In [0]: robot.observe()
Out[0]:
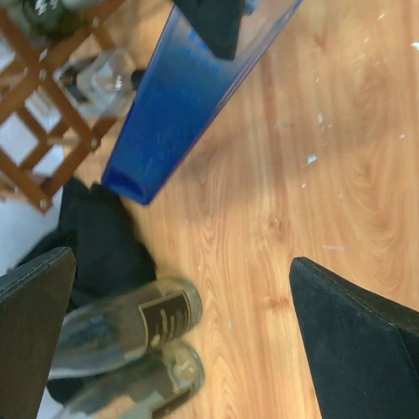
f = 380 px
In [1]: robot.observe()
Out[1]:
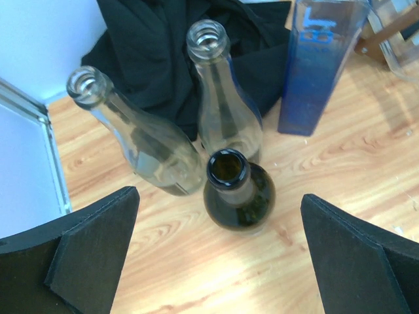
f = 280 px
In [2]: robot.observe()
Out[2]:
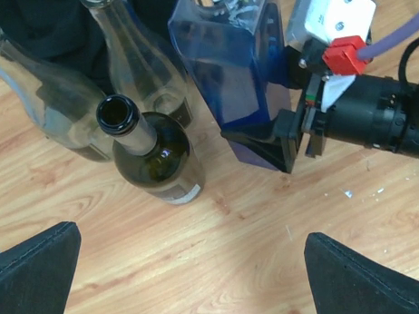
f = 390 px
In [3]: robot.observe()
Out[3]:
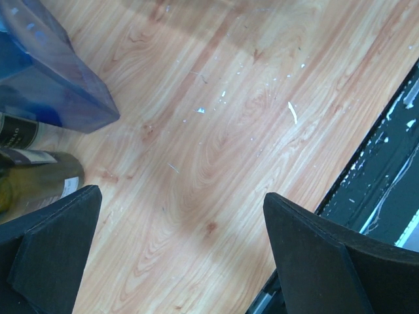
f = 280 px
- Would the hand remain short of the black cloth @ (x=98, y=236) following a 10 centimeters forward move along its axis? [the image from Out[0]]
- Yes.
